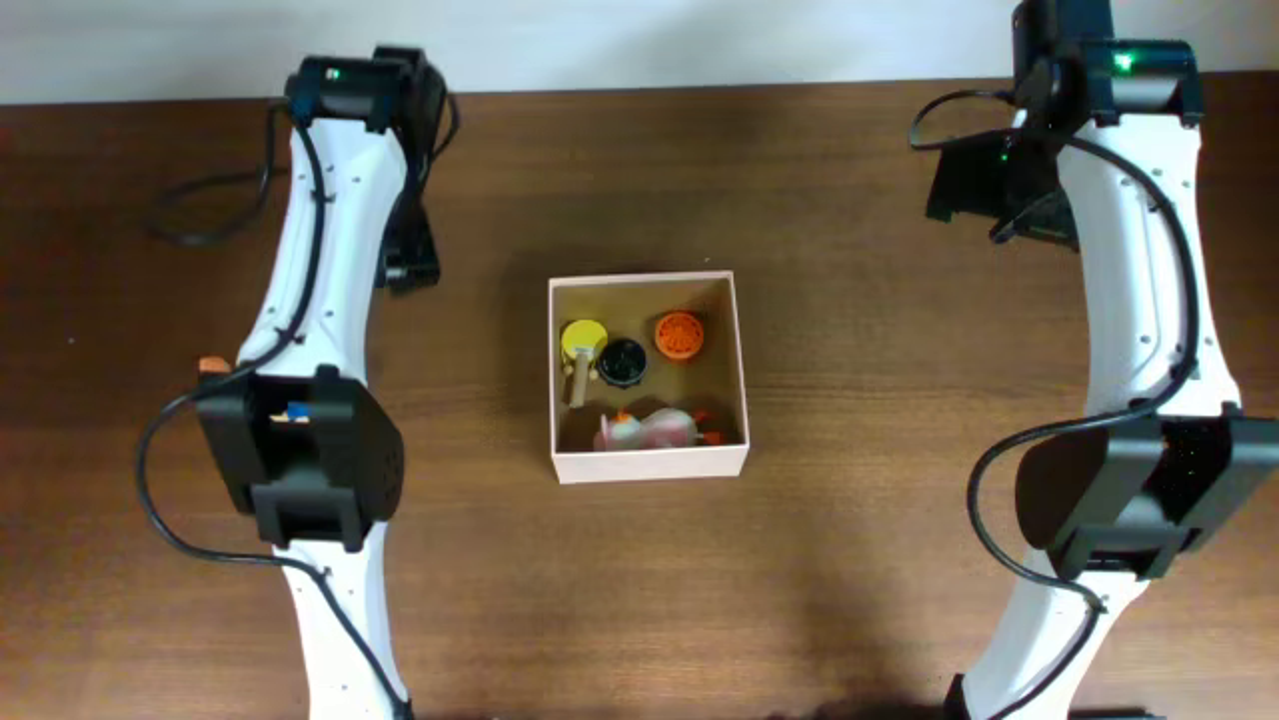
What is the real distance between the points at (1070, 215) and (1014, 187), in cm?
6.5
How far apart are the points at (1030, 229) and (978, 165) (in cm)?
6.5
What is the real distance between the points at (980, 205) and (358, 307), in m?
0.477
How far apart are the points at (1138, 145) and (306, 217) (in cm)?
49.3
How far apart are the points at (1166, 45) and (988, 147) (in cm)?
18.4
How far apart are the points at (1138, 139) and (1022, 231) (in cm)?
20.3
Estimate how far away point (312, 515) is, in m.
0.571
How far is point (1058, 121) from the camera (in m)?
0.568
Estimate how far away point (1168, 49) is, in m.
0.544
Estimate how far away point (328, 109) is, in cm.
59.3
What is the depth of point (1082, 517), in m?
0.510
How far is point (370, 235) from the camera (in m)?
0.584
